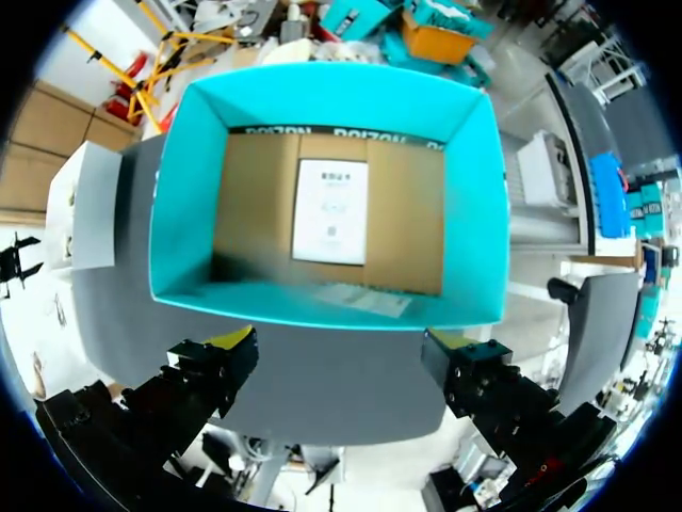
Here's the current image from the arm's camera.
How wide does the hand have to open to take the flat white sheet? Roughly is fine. 4 inches wide.
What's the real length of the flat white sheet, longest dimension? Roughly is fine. I'd guess 6 inches.
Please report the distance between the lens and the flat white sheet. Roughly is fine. 14 inches or so.
